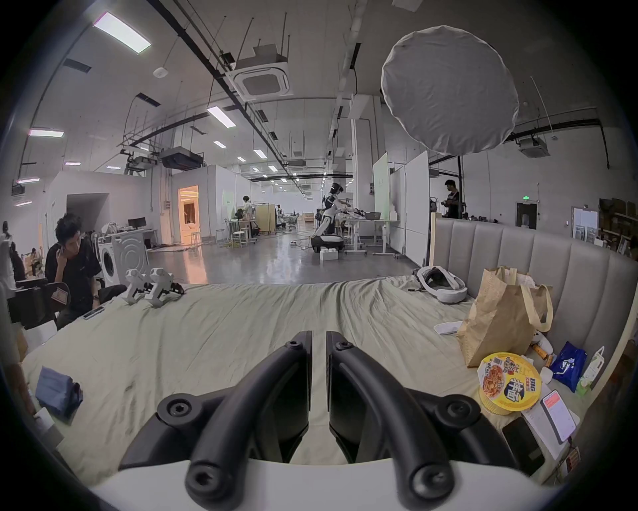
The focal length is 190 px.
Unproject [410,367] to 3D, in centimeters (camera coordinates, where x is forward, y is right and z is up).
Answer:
(38.8, 23.1, -28.0)

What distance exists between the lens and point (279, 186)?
6792 millimetres

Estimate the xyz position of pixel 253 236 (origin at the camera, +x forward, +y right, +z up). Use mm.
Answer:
(6523, -2372, 712)

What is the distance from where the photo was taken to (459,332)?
43.1 centimetres

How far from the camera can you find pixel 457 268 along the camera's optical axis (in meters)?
0.777

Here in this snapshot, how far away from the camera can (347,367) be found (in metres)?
0.072

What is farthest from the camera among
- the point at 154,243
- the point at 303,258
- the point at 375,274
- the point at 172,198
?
the point at 172,198

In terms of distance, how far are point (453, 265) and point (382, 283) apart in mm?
393

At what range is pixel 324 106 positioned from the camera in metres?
5.088

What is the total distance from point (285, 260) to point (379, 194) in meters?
2.518

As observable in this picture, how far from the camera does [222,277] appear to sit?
276.5cm

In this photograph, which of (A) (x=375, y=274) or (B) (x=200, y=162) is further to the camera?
(B) (x=200, y=162)

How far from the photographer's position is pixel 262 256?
4066 millimetres

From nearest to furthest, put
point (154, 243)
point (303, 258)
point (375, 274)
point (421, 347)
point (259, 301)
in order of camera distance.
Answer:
point (421, 347) → point (259, 301) → point (375, 274) → point (303, 258) → point (154, 243)

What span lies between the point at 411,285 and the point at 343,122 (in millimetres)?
6894

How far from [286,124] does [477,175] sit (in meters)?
7.331

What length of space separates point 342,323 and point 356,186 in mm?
5621

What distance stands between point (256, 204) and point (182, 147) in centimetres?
347.9

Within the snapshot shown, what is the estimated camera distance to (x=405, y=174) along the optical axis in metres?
3.026

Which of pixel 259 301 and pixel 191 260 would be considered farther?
pixel 191 260

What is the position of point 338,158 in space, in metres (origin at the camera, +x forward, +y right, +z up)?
(6.740, 0.747, 3.820)

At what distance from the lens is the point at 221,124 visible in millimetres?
5042

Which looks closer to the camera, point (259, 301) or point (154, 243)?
point (259, 301)
